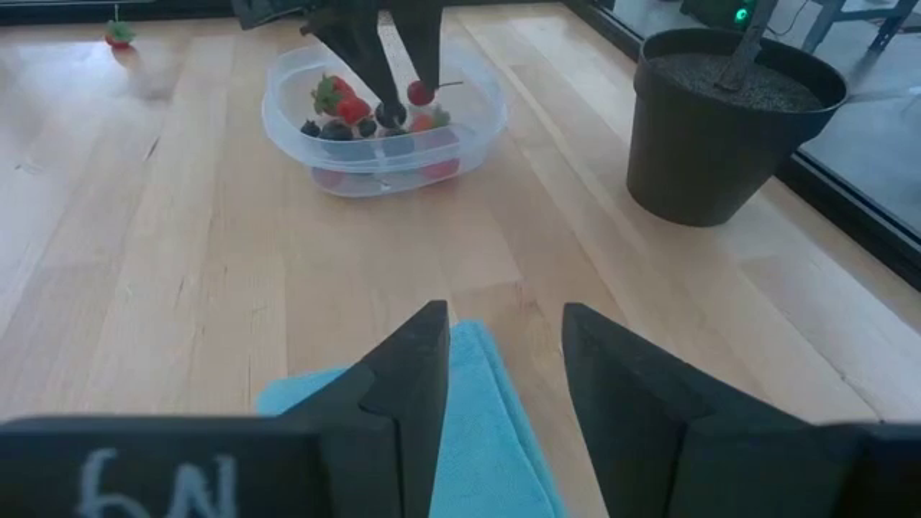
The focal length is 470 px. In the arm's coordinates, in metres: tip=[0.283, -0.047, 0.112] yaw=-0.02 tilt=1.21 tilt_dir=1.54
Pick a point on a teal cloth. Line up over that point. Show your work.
Teal cloth: pixel (494, 481)
Spot straight below the gripper: (481, 503)
Offset right in the image ≈ 0.005 m
Offset up in the image ≈ 0.008 m
Image right, in the arm's axes = (cos(yaw), sin(yaw)) = (cos(-0.02), sin(-0.02)) = (1.000, -0.020)
Image up, in the arm's axes = (-sin(yaw), cos(yaw)) = (0.020, 1.000)
Move = offset right · image right + offset up · image up = 0.005 · (1.000, -0.020) + 0.008 · (0.020, 1.000) = (0.005, 0.008) m
Goal = tip + move = (0.283, -0.047) + (0.005, 0.008) = (0.288, -0.039) m
Distance to move = √(0.005² + 0.008²) = 0.009 m
Already lined up (within 0.02 m)? 0.009 < 0.02, so yes
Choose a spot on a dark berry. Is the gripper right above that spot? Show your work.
Dark berry: pixel (389, 114)
Spot straight below the gripper: (481, 503)
Offset right in the image ≈ -0.065 m
Offset up in the image ≈ 0.272 m
Image right, in the arm's axes = (cos(yaw), sin(yaw)) = (cos(-0.02), sin(-0.02)) = (1.000, -0.020)
Image up, in the arm's axes = (-sin(yaw), cos(yaw)) = (0.020, 1.000)
Move = offset right · image right + offset up · image up = -0.065 · (1.000, -0.020) + 0.272 · (0.020, 1.000) = (-0.060, 0.273) m
Goal = tip + move = (0.283, -0.047) + (-0.060, 0.273) = (0.223, 0.226) m
Distance to move = √((-0.060)² + 0.273²) = 0.280 m
Lined up (within 0.02 m)? 0.280 ≥ 0.02, so no
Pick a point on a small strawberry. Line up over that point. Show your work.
Small strawberry: pixel (334, 88)
Spot straight below the gripper: (481, 503)
Offset right in the image ≈ -0.113 m
Offset up in the image ≈ 0.304 m
Image right, in the arm's axes = (cos(yaw), sin(yaw)) = (cos(-0.02), sin(-0.02)) = (1.000, -0.020)
Image up, in the arm's axes = (-sin(yaw), cos(yaw)) = (0.020, 1.000)
Move = offset right · image right + offset up · image up = -0.113 · (1.000, -0.020) + 0.304 · (0.020, 1.000) = (-0.107, 0.306) m
Goal = tip + move = (0.283, -0.047) + (-0.107, 0.306) = (0.176, 0.259) m
Distance to move = √((-0.107)² + 0.306²) = 0.324 m
Already lined up (within 0.02 m)? 0.324 ≥ 0.02, so no
